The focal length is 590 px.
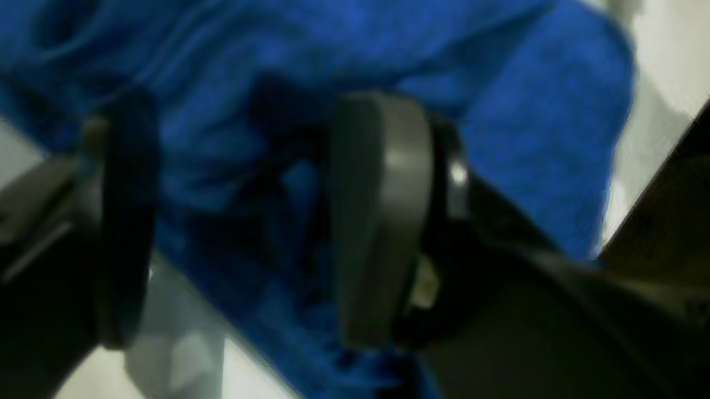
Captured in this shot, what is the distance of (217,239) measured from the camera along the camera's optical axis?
15.2 centimetres

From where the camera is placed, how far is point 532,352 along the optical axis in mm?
76

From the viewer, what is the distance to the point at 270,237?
0.156 metres

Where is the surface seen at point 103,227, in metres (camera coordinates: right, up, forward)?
(-0.036, -0.004, 0.082)

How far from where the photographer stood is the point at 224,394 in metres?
0.162

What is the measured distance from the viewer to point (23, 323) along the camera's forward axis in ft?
0.239

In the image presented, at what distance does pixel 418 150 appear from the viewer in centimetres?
8.9

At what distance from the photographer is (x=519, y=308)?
0.257 feet

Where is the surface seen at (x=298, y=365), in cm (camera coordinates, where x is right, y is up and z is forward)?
(-1.6, -4.6, 16.7)

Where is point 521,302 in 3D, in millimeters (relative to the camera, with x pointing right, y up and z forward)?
(20, -13, 78)

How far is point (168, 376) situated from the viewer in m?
0.153

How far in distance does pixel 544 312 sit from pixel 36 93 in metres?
0.116

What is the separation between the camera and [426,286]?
0.093m
